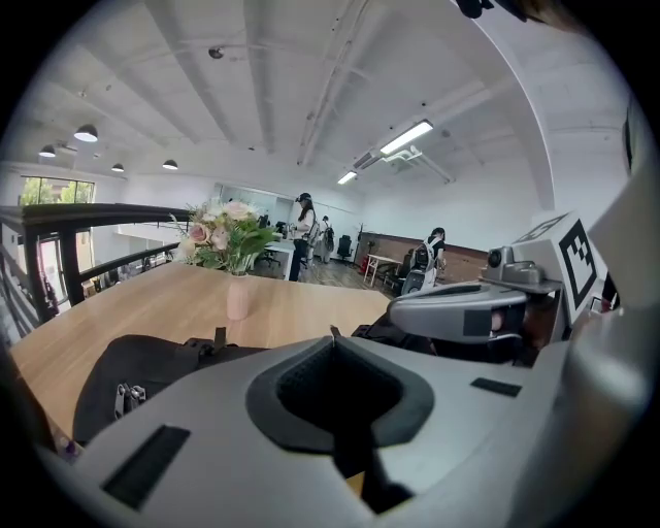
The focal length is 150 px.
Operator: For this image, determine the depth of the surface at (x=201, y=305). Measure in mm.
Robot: 377 mm or so.
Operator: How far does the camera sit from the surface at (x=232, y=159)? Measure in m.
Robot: About 4.244 m.
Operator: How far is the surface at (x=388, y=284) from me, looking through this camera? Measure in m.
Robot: Close to 3.970 m.
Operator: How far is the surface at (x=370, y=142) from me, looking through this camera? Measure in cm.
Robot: 306.0 cm.
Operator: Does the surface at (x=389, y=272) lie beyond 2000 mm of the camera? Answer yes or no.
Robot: yes
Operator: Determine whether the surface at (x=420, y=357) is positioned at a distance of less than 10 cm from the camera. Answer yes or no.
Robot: yes
